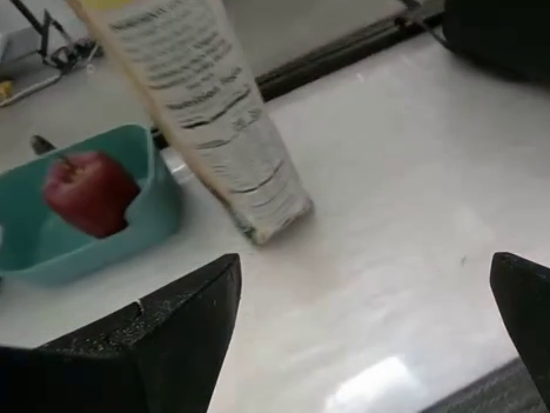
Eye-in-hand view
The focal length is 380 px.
The straight-line distance between the gripper tips and the red apple at (89, 191) is 0.250 metres.
For the fingers to line up with the teal container at (68, 255), the hand should shift 0.214 metres to the left.
